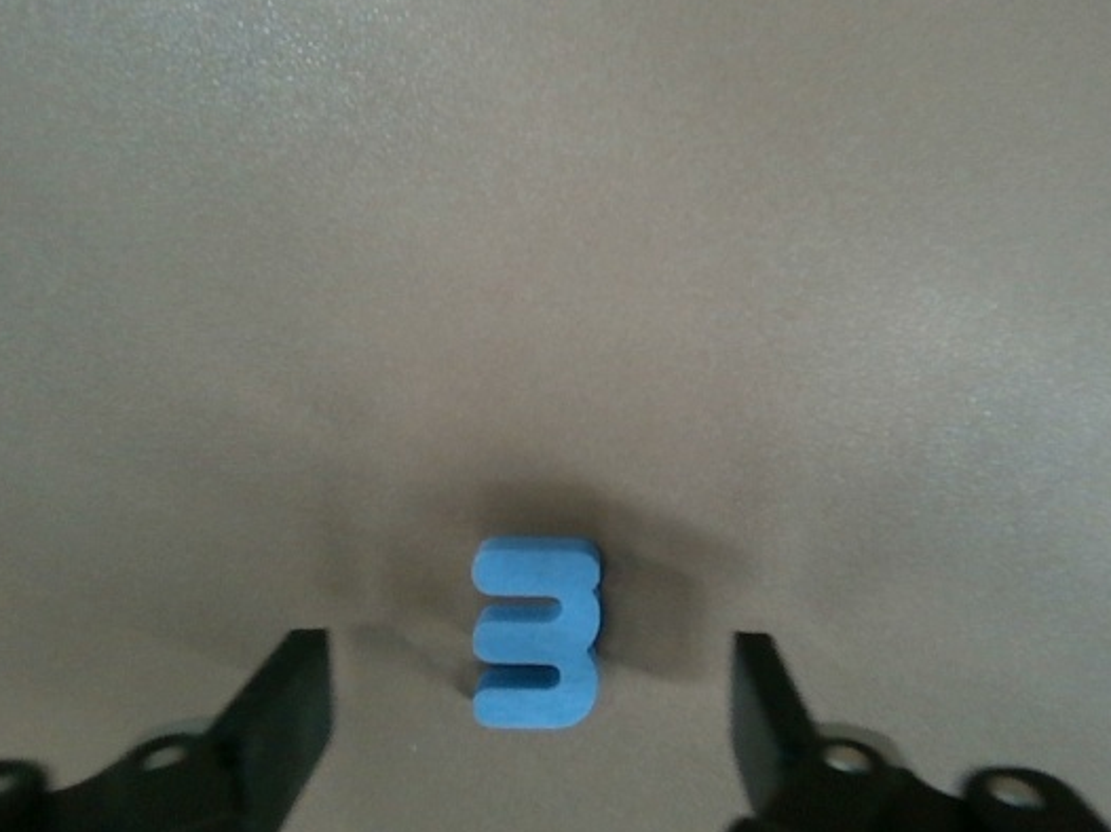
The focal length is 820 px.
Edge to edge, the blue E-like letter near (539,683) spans 2.3 cm.
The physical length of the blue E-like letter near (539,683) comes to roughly 3.7 cm.
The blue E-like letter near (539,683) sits 15.8 cm from the camera.
